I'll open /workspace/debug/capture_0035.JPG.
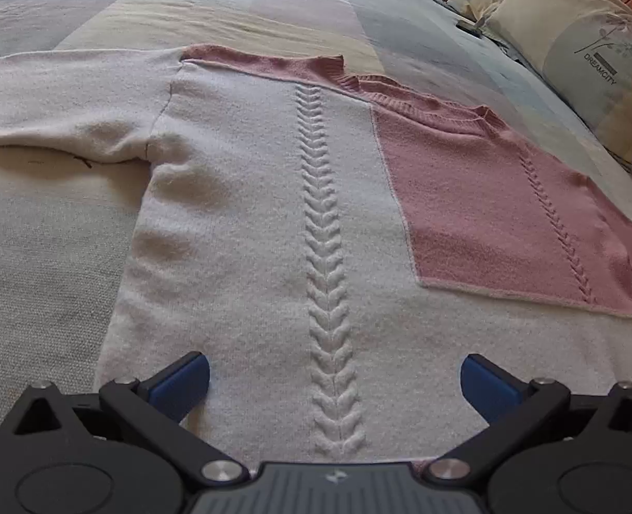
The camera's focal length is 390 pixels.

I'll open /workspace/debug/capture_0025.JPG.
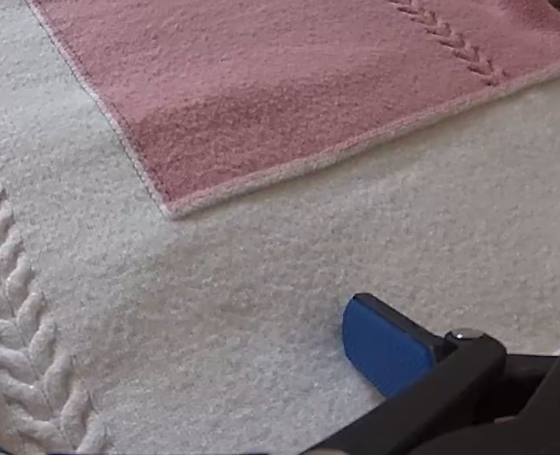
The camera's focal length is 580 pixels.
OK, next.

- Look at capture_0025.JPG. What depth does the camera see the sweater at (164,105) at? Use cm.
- 20.1 centimeters.
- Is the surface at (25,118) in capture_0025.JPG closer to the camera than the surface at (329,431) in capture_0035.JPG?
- No.
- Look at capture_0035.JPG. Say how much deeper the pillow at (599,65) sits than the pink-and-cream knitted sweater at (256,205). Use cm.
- 39.7 centimeters.
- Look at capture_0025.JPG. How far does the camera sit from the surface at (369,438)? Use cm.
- 7.3 centimeters.
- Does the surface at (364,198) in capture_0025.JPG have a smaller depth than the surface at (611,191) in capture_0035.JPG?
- Yes.
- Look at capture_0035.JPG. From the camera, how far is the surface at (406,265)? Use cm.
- 21.9 centimeters.
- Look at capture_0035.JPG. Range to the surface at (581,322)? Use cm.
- 24.2 centimeters.
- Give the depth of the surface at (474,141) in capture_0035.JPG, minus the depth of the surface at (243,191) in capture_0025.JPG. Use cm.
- 16.1 centimeters.
